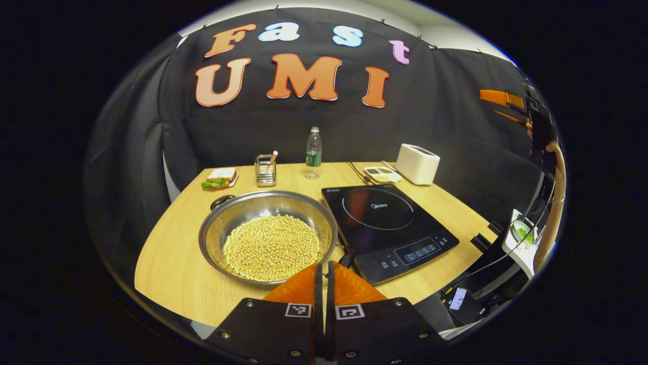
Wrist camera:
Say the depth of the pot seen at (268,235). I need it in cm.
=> 32.9 centimetres.
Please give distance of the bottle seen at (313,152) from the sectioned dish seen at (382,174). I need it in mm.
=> 326 millimetres.
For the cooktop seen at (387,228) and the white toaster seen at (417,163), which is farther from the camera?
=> The white toaster.
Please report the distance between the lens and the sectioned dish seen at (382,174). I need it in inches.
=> 27.3 inches.
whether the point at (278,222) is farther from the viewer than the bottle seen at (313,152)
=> No.
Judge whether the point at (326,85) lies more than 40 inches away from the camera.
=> No.
